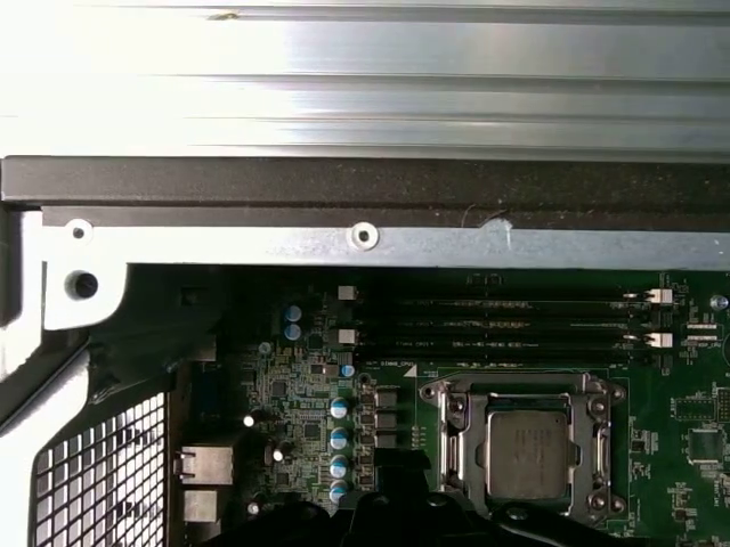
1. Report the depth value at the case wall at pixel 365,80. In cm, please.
~25.0 centimetres
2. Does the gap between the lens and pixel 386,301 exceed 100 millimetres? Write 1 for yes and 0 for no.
1
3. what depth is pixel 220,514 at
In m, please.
~0.203 metres
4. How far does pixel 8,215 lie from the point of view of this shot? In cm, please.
~8.0 centimetres
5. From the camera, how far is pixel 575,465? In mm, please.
~217 millimetres
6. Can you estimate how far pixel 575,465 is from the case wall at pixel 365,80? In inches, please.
~9.0 inches
